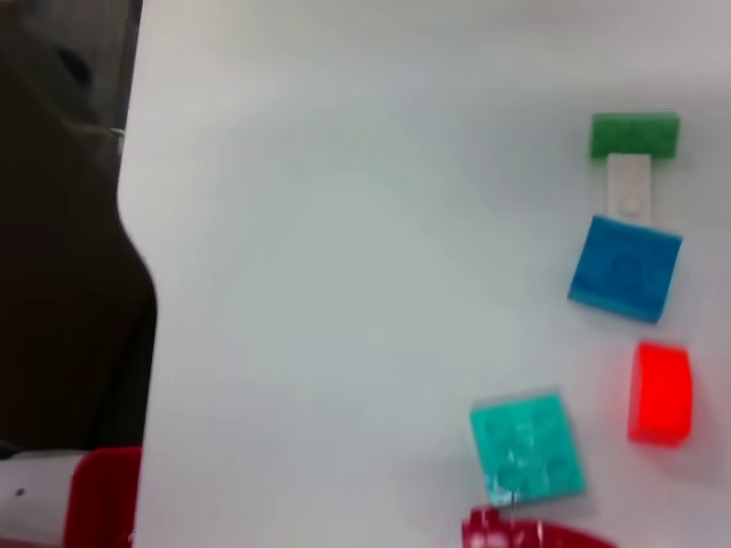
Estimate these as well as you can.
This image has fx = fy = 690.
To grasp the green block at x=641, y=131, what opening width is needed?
Close to 15mm.
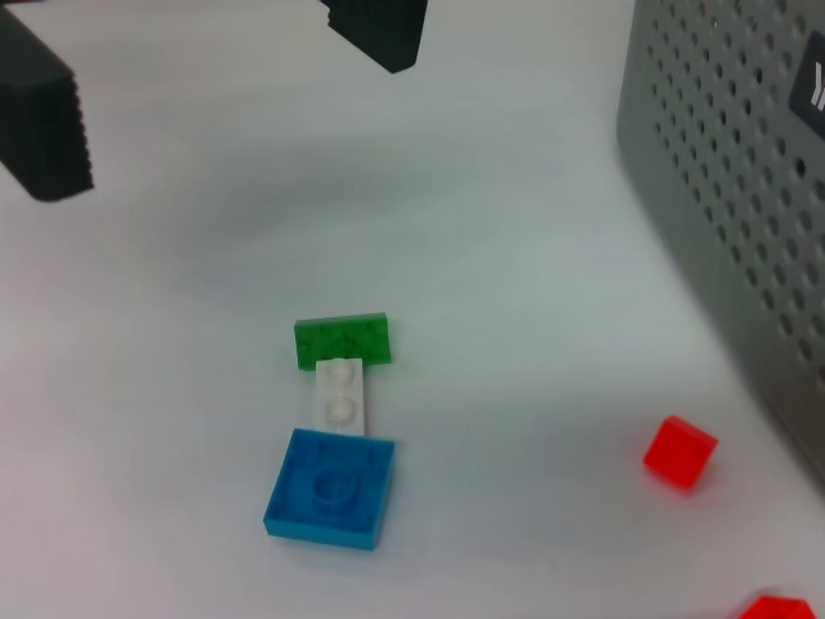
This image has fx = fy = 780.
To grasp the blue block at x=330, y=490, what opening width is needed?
Close to 32mm.
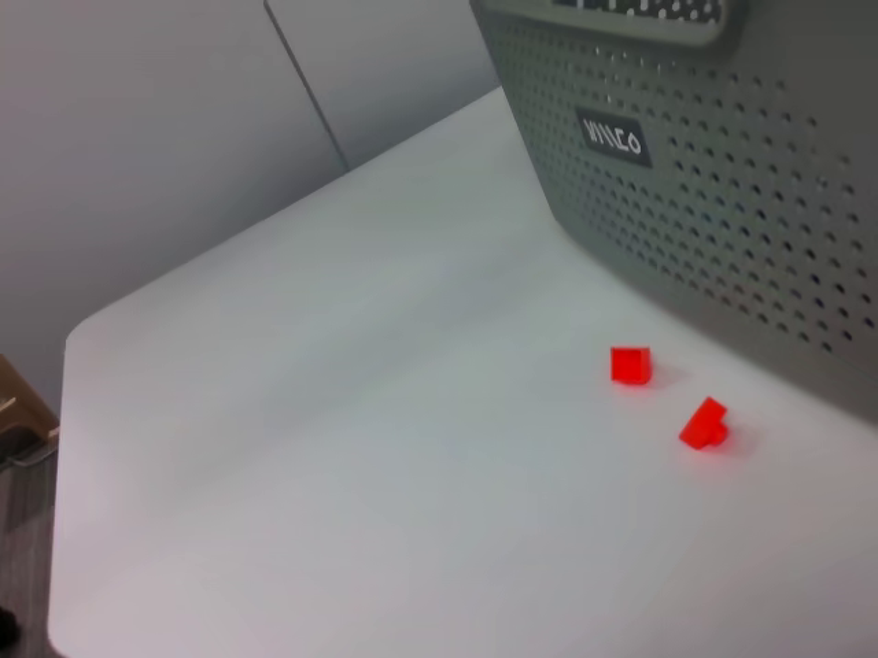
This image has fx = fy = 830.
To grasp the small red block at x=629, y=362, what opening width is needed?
Close to 18mm.
